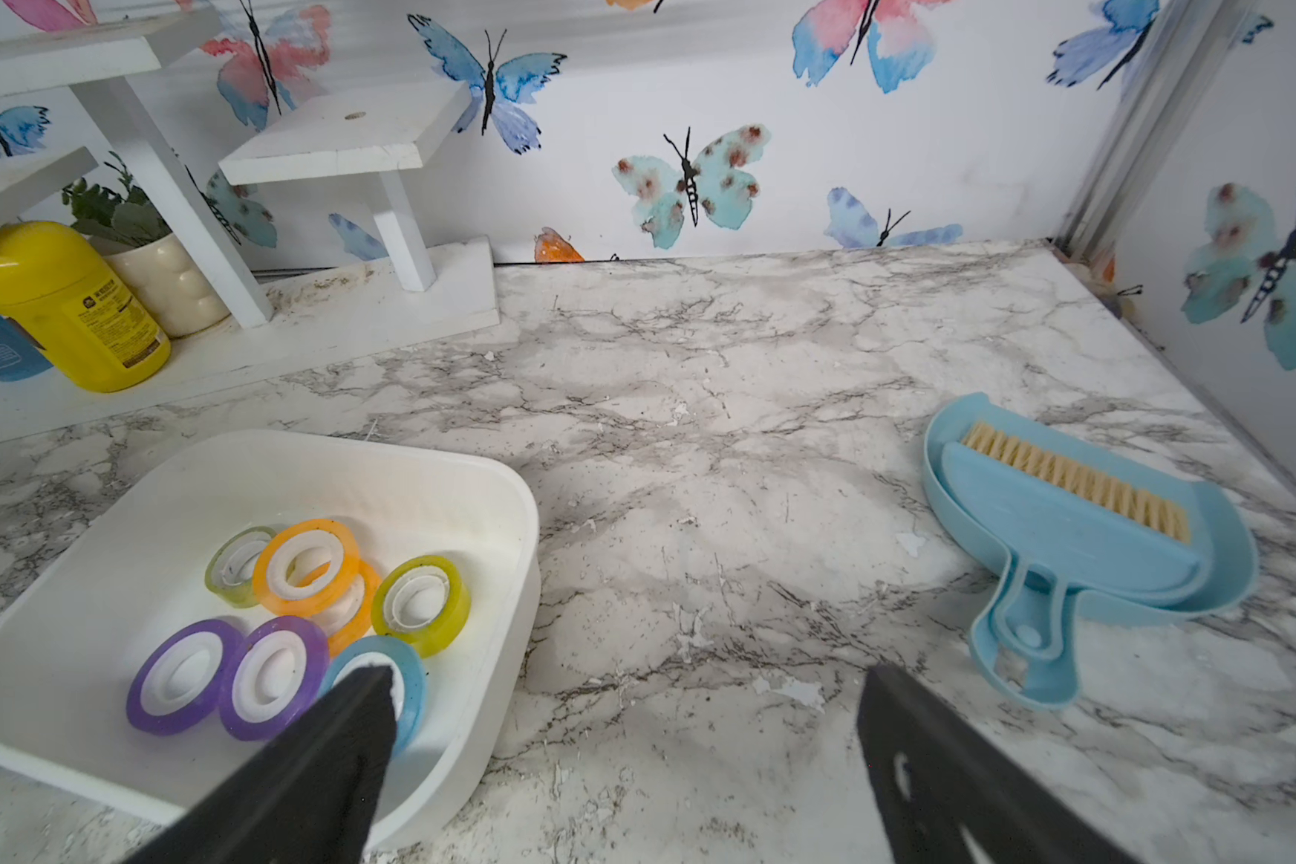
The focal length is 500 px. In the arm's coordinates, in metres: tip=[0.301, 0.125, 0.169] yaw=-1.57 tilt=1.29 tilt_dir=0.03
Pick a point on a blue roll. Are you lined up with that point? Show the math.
Blue roll: pixel (408, 694)
Where the gripper would land if it went straight down: (654, 855)
Error right in the image ~ -0.114 m
Error up in the image ~ 0.054 m
Image right, in the arm's axes = (cos(yaw), sin(yaw)) = (cos(-1.57), sin(-1.57)) = (0.001, -1.000)
Image up, in the arm's axes = (-sin(yaw), cos(yaw)) = (1.000, 0.001)
Move = error right * image right + error up * image up = -0.114 * (0.001, -1.000) + 0.054 * (1.000, 0.001) = (0.054, 0.114) m
Goal = tip + move = (0.301, 0.125) + (0.054, 0.114) = (0.355, 0.239) m
Distance to move = sqrt(0.054**2 + 0.114**2) = 0.126 m
Lined up (within 0.02 m)? 0.126 >= 0.02, so no
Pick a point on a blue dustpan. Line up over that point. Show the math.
Blue dustpan: pixel (1196, 494)
Where the gripper would land if it went straight down: (654, 855)
Error right in the image ~ 0.309 m
Error up in the image ~ 0.145 m
Image right, in the arm's axes = (cos(yaw), sin(yaw)) = (cos(-1.57), sin(-1.57)) = (0.001, -1.000)
Image up, in the arm's axes = (-sin(yaw), cos(yaw)) = (1.000, 0.001)
Move = error right * image right + error up * image up = 0.309 * (0.001, -1.000) + 0.145 * (1.000, 0.001) = (0.145, -0.309) m
Goal = tip + move = (0.301, 0.125) + (0.145, -0.309) = (0.446, -0.184) m
Distance to move = sqrt(0.145**2 + (-0.309)**2) = 0.341 m
Lined up to begin with (within 0.02 m)? 0.341 >= 0.02, so no
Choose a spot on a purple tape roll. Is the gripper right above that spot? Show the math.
Purple tape roll: pixel (175, 692)
Where the gripper would land if it went straight down: (654, 855)
Error right in the image ~ -0.255 m
Error up in the image ~ 0.064 m
Image right, in the arm's axes = (cos(yaw), sin(yaw)) = (cos(-1.57), sin(-1.57)) = (0.001, -1.000)
Image up, in the arm's axes = (-sin(yaw), cos(yaw)) = (1.000, 0.001)
Move = error right * image right + error up * image up = -0.255 * (0.001, -1.000) + 0.064 * (1.000, 0.001) = (0.064, 0.255) m
Goal = tip + move = (0.301, 0.125) + (0.064, 0.255) = (0.365, 0.380) m
Distance to move = sqrt(0.064**2 + 0.255**2) = 0.263 m
Lined up (within 0.02 m)? 0.263 >= 0.02, so no
